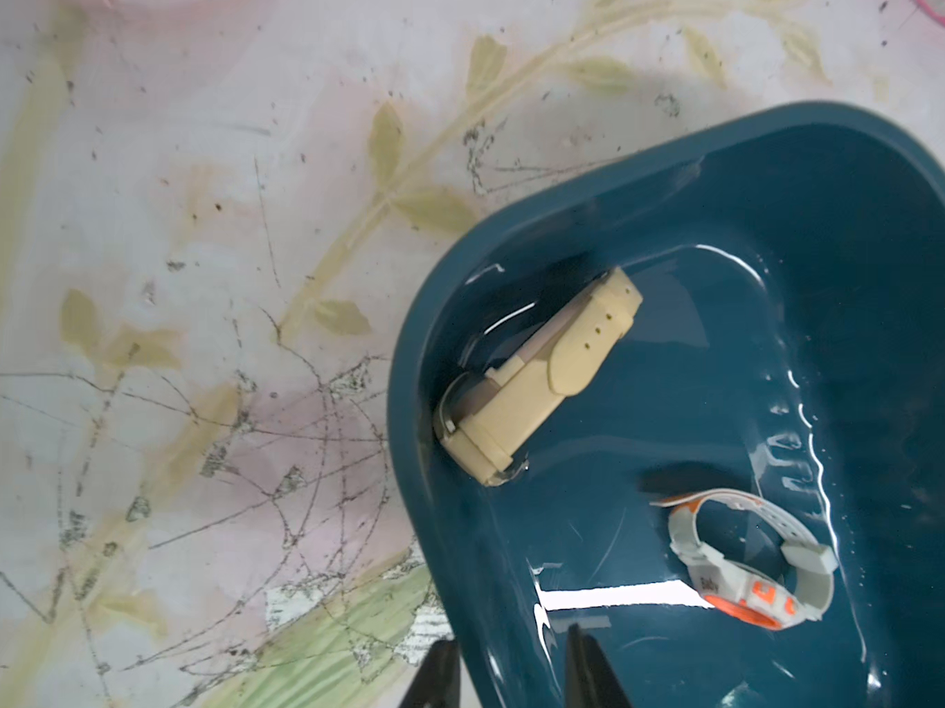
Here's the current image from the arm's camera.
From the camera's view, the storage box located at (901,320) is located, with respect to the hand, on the right.
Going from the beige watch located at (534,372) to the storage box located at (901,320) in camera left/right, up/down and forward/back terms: 5in to the right, 1in up and 0in forward.
